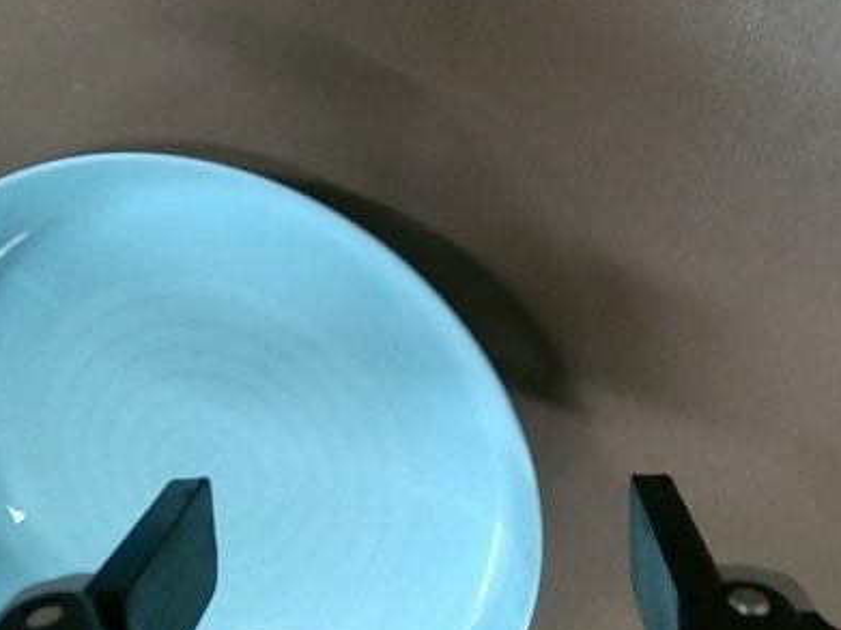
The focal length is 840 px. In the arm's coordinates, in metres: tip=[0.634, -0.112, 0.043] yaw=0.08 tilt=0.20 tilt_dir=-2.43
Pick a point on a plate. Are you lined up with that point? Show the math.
Plate: pixel (190, 403)
Going straight down, the gripper lands at: (459, 400)
Gap right in the image ≈ -0.073 m
Gap up in the image ≈ -0.007 m
Image right, in the arm's axes = (cos(yaw), sin(yaw)) = (cos(0.08), sin(0.08)) = (0.997, 0.080)
Image up, in the arm's axes = (-sin(yaw), cos(yaw)) = (-0.080, 0.997)
Move = gap right · image right + gap up · image up = -0.073 · (0.997, 0.080) + (-0.007) · (-0.080, 0.997) = (-0.072, -0.013) m
Goal = tip + move = (0.634, -0.112) + (-0.072, -0.013) = (0.562, -0.125) m
Length of the move = √((-0.072)² + (-0.013)²) = 0.073 m
Lined up (within 0.02 m)? 0.073 ≥ 0.02, so no
